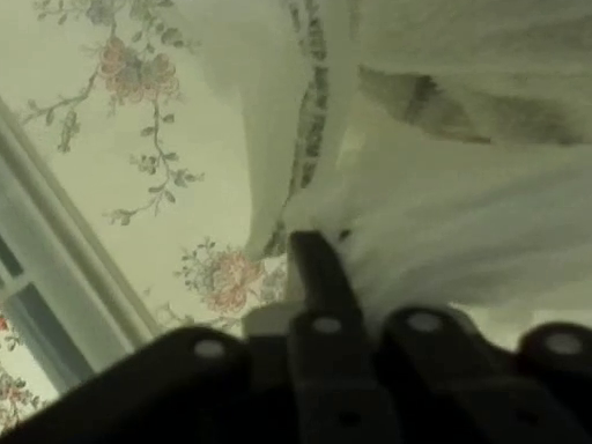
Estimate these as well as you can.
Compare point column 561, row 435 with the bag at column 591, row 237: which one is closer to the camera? point column 561, row 435
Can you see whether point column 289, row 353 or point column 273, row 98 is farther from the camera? point column 273, row 98
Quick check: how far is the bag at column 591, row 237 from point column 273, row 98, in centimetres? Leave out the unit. 7.2
